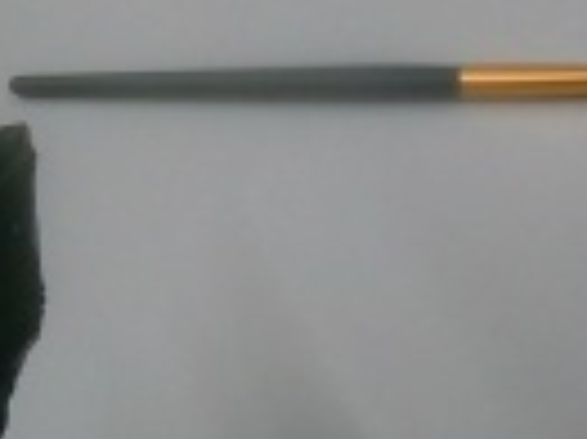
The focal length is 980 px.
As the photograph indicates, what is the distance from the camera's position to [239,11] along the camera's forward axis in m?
0.256

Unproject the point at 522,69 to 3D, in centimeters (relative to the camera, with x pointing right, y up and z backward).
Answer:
(5.3, 3.5, -22.3)

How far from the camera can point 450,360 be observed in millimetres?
184

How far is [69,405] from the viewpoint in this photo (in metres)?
0.188

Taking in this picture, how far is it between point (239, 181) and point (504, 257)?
0.199 feet

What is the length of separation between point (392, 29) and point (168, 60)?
57 mm

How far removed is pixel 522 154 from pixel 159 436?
0.098m

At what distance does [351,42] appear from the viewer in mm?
243

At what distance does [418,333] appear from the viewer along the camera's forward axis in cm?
18.9

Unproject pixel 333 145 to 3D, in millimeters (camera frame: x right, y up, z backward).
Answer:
(9, 17, -221)

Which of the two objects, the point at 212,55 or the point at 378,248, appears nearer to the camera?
the point at 378,248

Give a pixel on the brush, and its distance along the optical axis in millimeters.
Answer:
[338, 82], 230 millimeters

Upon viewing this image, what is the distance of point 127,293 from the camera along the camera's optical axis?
20.3cm

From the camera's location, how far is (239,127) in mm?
228

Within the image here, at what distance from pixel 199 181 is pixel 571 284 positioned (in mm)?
83

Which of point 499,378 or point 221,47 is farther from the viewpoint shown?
point 221,47

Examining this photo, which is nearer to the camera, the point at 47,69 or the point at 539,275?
the point at 539,275

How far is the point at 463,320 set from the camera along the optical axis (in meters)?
0.189
